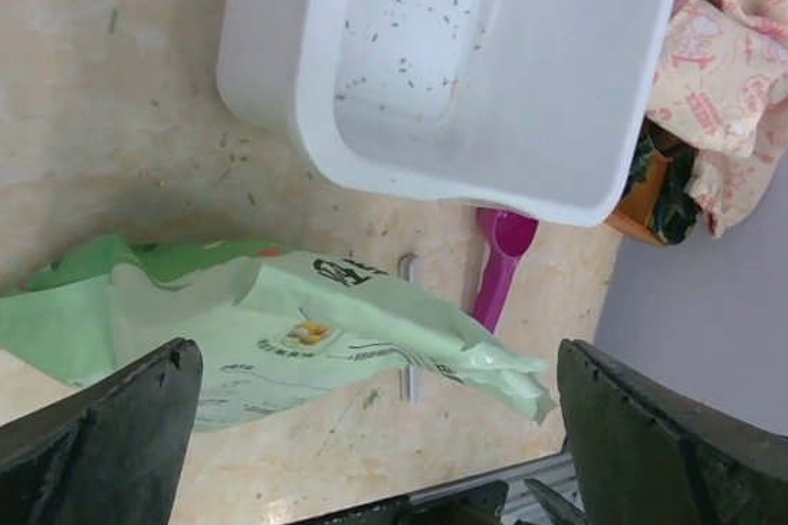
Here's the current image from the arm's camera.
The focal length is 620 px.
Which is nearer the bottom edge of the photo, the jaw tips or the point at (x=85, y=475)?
the point at (x=85, y=475)
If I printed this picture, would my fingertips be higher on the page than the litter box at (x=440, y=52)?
no
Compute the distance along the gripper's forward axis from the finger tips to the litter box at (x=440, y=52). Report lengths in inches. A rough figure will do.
15 inches
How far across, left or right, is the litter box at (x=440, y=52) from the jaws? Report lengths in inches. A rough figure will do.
right by 2 inches
